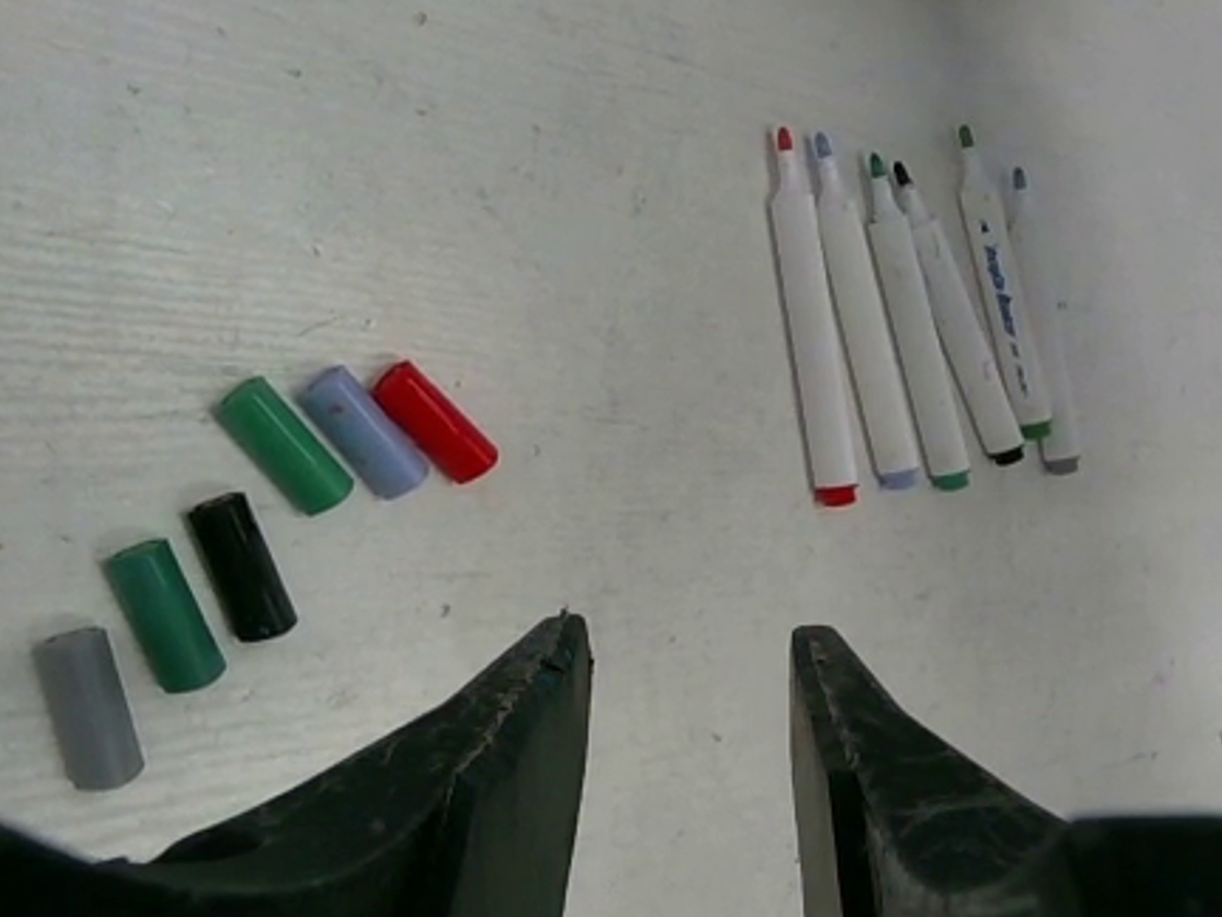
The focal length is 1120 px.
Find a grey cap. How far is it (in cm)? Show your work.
Location: (83, 689)
Edges: (67, 635), (112, 787)
Size in the image = sqrt((112 - 67)**2 + (787 - 635)**2) = 159 px
Physical size ~ 3.2 cm
Depth = focal length * physical size / size in the image = 1120 * 3.2 / 159 = 22.5 cm
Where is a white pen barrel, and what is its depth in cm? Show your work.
Location: (906, 298)
Edges: (887, 218), (952, 479)
Size in the image = sqrt((952 - 887)**2 + (479 - 218)**2) = 269 px
Physical size ~ 8.8 cm
Depth = focal length * physical size / size in the image = 1120 * 8.8 / 269 = 36.6 cm
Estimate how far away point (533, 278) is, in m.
0.28
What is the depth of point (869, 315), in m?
0.34
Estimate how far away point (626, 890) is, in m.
0.31
